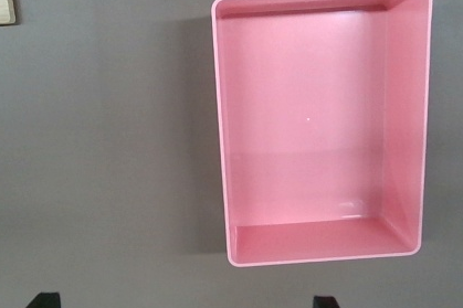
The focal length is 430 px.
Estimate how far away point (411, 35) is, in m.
0.51
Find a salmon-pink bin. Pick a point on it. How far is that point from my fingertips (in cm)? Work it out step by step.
Where the fingertips would meet: pixel (191, 304), depth ≈ 16.4 cm
Salmon-pink bin: pixel (323, 68), depth ≈ 57.0 cm
Ahead = object depth - fingertip depth = 57.0 - 16.4 = 40.6 cm
Right of the fingertips ≈ 14.9 cm
Down from the fingertips ≈ -16.6 cm
Total distance = sqrt(ahead^2 + right^2 + down^2) = sqrt(40.6^2 + 14.9^2 + (-16.6)^2) = 46.3 cm
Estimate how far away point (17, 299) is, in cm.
64.4
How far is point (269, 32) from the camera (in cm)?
55.8
